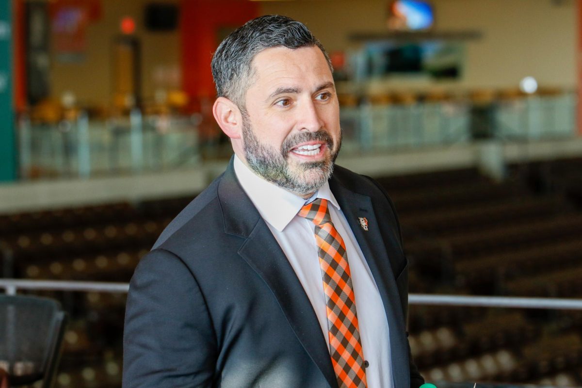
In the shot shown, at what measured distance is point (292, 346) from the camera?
4.00 feet

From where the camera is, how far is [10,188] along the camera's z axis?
7254mm

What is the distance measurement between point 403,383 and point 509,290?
6162mm

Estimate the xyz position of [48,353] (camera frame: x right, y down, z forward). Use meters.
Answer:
(-0.71, 0.47, 2.36)

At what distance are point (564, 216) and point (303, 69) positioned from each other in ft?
31.1

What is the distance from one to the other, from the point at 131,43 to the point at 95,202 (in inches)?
294

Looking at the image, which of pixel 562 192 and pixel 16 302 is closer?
pixel 16 302

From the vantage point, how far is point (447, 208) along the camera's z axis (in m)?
9.70

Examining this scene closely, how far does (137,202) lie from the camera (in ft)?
26.3

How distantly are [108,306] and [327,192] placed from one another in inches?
188

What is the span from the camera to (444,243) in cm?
822

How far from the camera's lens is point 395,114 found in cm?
1097

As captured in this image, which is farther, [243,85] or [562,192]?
[562,192]

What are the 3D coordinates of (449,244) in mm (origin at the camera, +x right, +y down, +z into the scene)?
(1623, 519, 8258)

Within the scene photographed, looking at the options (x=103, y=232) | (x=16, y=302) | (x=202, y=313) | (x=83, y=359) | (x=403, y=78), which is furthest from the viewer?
(x=403, y=78)

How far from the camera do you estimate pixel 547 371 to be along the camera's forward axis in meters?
6.11

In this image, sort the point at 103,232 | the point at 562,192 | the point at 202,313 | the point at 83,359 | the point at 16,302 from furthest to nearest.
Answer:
1. the point at 562,192
2. the point at 103,232
3. the point at 83,359
4. the point at 16,302
5. the point at 202,313

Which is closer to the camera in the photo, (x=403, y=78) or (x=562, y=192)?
(x=562, y=192)

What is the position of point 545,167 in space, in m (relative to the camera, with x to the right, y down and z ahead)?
(3.65, -0.38, 11.57)

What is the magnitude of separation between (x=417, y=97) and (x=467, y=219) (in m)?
3.20

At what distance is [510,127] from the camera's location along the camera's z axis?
40.4 ft

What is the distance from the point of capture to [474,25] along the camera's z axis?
16234mm

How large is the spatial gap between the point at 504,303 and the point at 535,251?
5895mm
